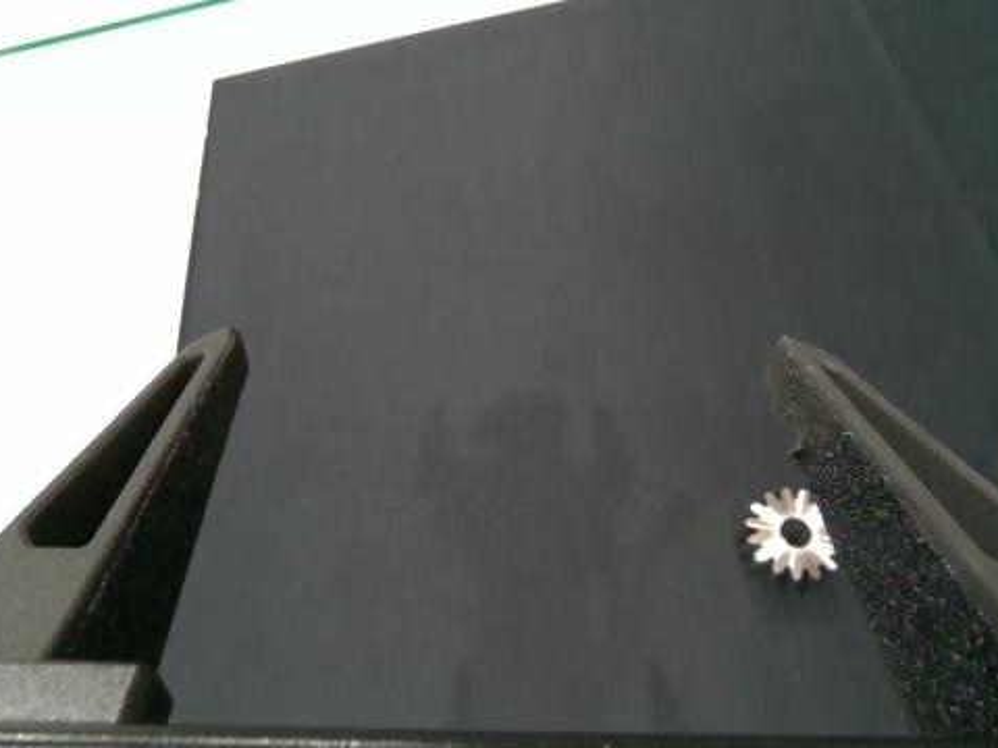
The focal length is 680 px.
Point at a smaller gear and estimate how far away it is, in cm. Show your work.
Position in the image: (791, 537)
Endpoints: (771, 493), (801, 575)
Size in the image = sqrt((801 - 771)^2 + (575 - 493)^2) = 87 px
Real size: about 4.6 cm
Distance from the camera = focal length * real size / size in the image = 680 * 4.6 / 87 = 36.0 cm
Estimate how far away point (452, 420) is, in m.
0.466
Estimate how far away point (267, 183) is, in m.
0.607
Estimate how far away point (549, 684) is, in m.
0.378
